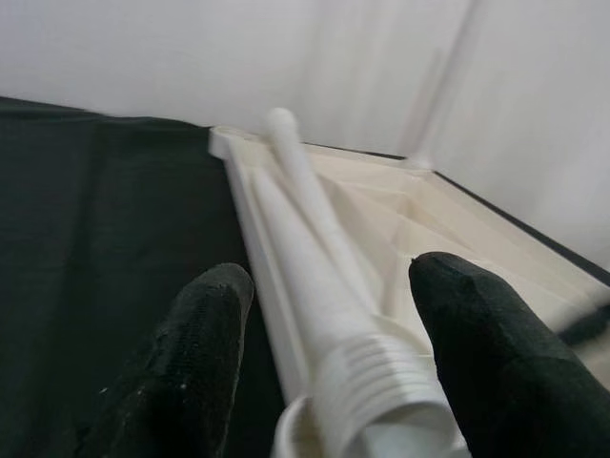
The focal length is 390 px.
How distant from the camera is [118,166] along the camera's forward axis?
439 mm

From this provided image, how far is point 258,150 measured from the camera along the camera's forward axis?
44.6cm

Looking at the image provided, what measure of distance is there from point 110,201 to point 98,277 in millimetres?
120

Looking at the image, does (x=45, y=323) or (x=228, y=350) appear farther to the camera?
(x=45, y=323)

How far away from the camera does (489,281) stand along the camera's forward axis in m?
0.076

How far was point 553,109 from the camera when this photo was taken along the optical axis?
0.779 m

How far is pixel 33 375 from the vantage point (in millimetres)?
198

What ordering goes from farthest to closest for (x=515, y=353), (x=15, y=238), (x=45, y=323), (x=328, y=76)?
(x=328, y=76), (x=15, y=238), (x=45, y=323), (x=515, y=353)

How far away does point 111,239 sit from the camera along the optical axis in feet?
1.026

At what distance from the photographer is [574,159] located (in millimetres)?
796

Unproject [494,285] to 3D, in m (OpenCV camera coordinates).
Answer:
(0.036, 0.011, 0.075)

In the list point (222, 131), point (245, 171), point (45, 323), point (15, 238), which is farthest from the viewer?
point (222, 131)

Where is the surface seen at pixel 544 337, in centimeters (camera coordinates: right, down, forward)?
(3.9, 1.8, 6.4)

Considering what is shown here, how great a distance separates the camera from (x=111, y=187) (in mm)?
393

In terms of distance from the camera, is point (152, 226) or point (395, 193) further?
point (395, 193)

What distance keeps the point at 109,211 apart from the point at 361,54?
56.8cm

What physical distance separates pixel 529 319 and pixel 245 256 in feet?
0.887

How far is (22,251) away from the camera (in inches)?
10.93

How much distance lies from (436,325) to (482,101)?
32.67 inches

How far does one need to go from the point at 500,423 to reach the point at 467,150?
85.4 centimetres

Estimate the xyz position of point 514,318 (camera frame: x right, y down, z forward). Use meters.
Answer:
(0.036, 0.016, 0.067)

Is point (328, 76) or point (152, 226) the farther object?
point (328, 76)
